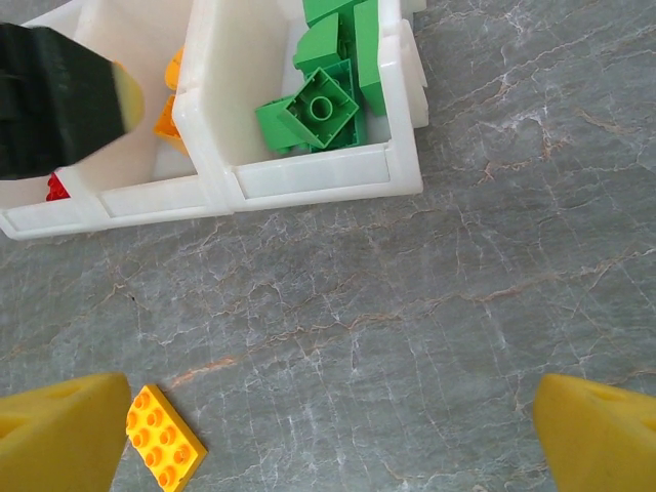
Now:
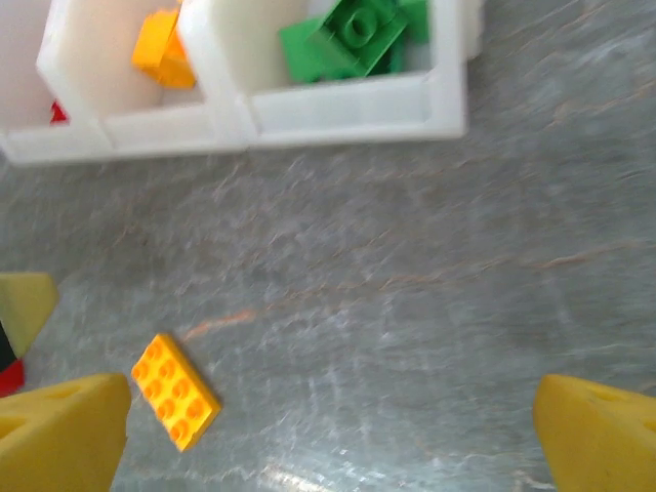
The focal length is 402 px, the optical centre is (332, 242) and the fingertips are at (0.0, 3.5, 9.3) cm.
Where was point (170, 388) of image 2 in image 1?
[158, 436]
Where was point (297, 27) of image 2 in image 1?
[271, 105]
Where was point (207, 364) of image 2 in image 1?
[194, 409]
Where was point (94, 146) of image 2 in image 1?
[92, 217]
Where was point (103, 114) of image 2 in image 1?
[100, 189]
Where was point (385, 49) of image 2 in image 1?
[344, 123]
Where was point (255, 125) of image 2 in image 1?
[242, 192]
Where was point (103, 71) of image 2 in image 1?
[102, 153]
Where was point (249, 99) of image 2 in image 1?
[235, 170]
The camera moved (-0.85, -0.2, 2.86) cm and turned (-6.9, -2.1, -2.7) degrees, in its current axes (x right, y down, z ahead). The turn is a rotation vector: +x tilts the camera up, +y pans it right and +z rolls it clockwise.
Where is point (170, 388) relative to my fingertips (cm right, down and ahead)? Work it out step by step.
In image 1: (158, 436)
Lens distortion: small
Corrected for the turn = (158, 436) rotated by (6.9, 2.1, 2.7) degrees = (176, 370)
Shift in y = 370 - 388 = -18 px
Pixels from centre = 370 - 242 = 128 px
Depth = (focal length * move down - pixels from centre * move ahead) / shift = (402 * (-0.2) - 128 * 2.86) / (-18) = (-80.4 - 366.08) / (-18) = -446.48 / (-18) = 24.8 cm
Right of the camera = (x - centre x) * depth / focal length = (170 - 332) * 24.8 / 402 = -10.0 cm
Down from the camera = (y - centre y) * depth / focal length = (388 - 242) * 24.8 / 402 = 9.0 cm
Offset = (right, down, depth) - fingertips = (-10.0, 9.0, 24.8) - (0.0, 3.5, 9.3) = (-10.0, 5.5, 15.5) cm
Would closing now pinch that exact spot? no
